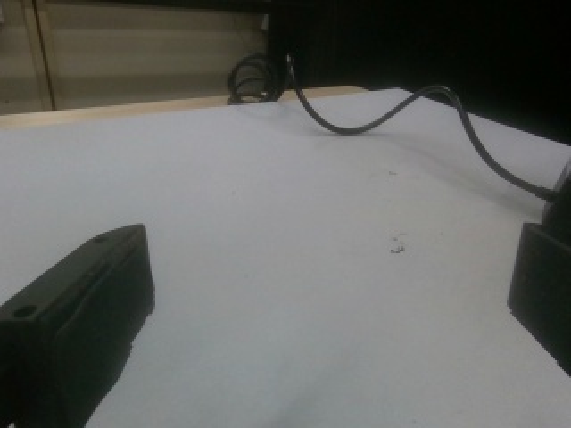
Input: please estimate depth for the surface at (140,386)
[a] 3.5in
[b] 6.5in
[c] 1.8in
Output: [b]
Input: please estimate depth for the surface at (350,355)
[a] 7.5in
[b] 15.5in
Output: [a]
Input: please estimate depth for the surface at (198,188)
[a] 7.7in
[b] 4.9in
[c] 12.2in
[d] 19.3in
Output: [c]
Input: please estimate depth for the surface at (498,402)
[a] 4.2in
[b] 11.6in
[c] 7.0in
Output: [c]
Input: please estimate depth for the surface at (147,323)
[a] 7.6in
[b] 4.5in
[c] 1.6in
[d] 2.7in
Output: [a]
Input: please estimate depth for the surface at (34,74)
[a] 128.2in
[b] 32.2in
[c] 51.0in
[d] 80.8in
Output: [c]
